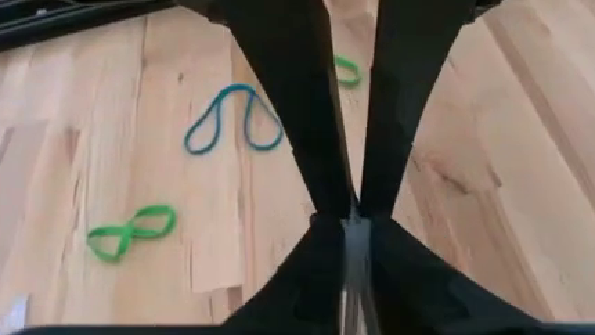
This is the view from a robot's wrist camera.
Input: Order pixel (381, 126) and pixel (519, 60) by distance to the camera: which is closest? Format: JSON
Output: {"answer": "pixel (381, 126)"}
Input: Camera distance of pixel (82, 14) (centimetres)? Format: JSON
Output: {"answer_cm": 48.2}
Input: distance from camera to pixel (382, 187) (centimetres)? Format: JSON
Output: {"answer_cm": 10.7}
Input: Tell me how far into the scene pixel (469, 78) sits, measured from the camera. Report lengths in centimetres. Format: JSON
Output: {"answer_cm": 34.0}
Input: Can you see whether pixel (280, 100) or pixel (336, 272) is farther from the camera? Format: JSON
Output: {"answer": "pixel (280, 100)"}
